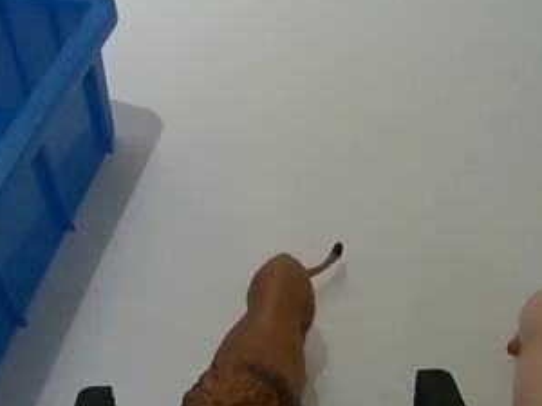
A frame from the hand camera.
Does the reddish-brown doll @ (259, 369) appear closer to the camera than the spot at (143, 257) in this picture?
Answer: Yep.
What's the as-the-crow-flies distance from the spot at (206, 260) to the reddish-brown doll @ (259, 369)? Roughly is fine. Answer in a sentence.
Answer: Measured point to point, the spot at (206, 260) and the reddish-brown doll @ (259, 369) are 4 in apart.
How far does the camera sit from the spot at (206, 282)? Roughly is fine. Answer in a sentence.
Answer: Seen from the camera, the spot at (206, 282) lies at a depth of 11 in.
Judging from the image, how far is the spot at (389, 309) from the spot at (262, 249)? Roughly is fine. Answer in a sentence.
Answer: A straight line from the spot at (389, 309) to the spot at (262, 249) would be 2 in long.
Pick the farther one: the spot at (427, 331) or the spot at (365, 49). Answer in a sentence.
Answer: From the camera's viewpoint, the farther of the spot at (427, 331) and the spot at (365, 49) is the spot at (365, 49).
